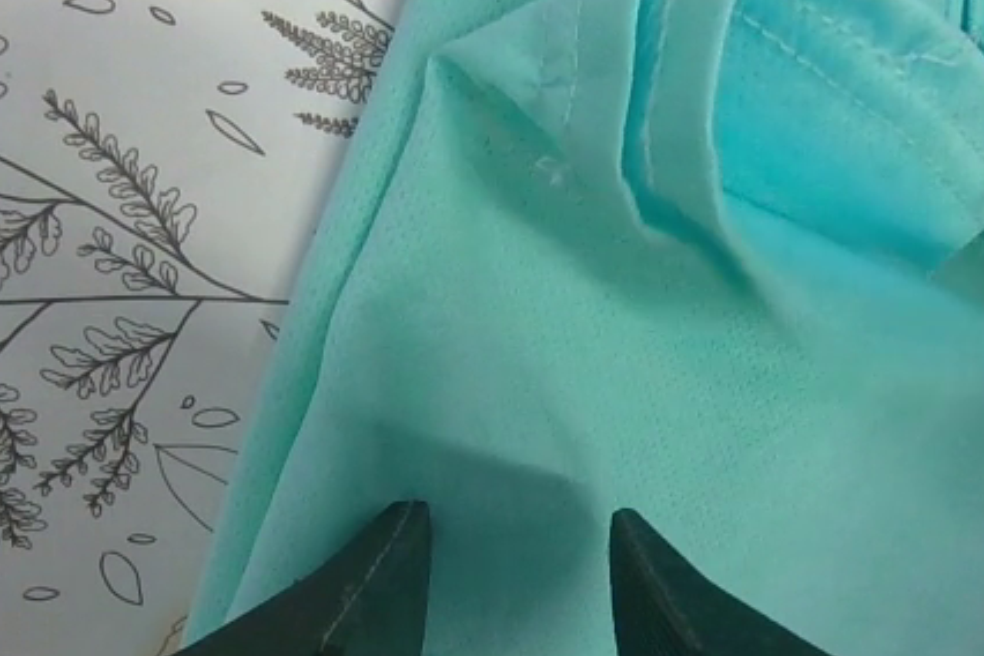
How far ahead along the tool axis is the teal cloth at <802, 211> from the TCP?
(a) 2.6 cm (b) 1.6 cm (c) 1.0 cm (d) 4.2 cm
d

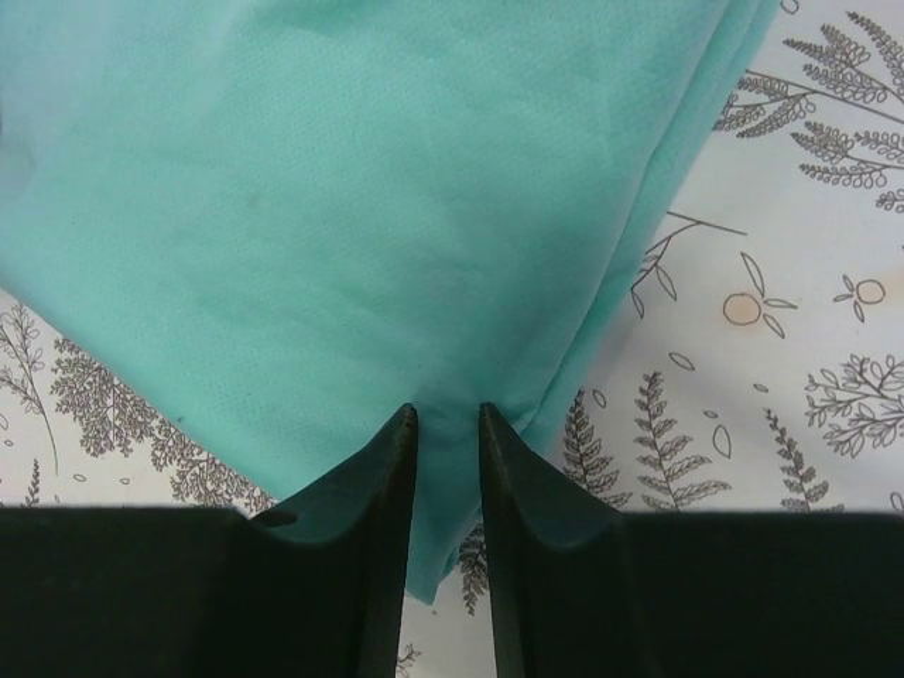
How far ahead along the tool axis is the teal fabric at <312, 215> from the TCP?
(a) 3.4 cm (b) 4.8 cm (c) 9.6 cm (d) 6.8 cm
b

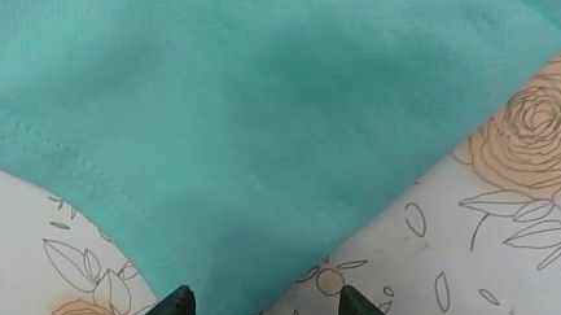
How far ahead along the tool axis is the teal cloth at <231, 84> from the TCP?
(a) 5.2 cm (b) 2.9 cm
a

